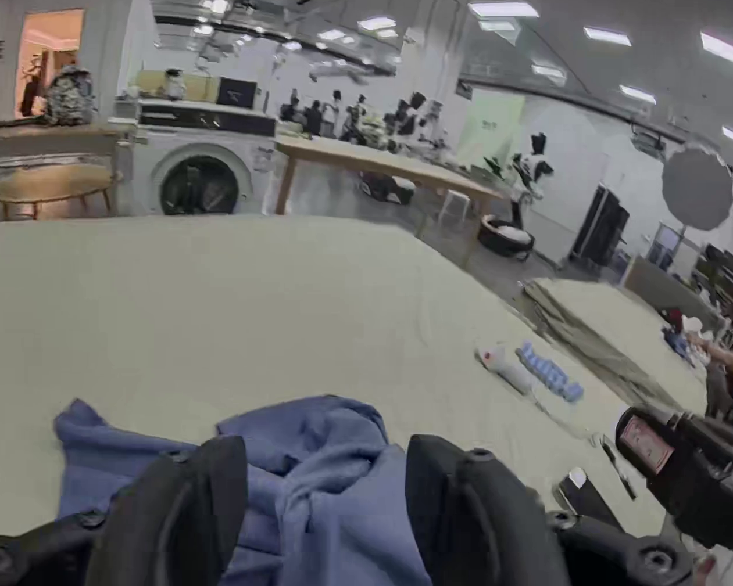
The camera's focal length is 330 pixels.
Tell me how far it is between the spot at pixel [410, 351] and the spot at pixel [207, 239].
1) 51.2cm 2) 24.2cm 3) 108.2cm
1

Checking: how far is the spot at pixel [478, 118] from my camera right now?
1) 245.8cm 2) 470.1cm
2

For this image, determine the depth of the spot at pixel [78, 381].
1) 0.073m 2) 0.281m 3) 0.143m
2

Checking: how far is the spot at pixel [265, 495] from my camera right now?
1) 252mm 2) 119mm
1

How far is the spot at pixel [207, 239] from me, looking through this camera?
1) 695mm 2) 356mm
1

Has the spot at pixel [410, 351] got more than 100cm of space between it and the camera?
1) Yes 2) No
2

